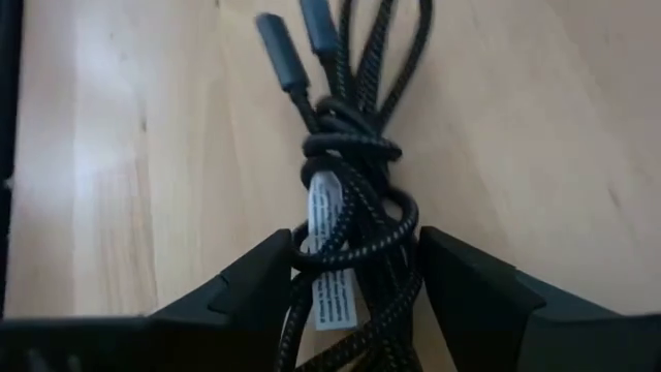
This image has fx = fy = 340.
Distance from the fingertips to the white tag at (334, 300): 0.8 in.
